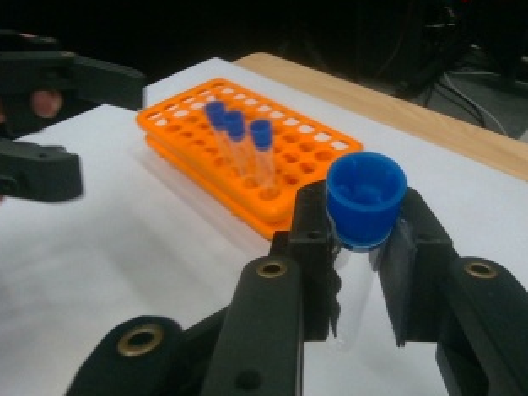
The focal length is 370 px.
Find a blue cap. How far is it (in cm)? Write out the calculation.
Position in the image: (366, 194)
Opposite edges: (366, 152), (366, 250)
Apparent size = 250 - 152 = 98 px
Real size ≈ 2.3 cm
Depth = focal length × real size / apparent size = 370 × 2.3 / 98 = 8.7 cm
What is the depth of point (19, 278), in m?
0.313
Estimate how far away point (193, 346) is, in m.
0.060
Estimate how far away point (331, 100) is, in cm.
55.0
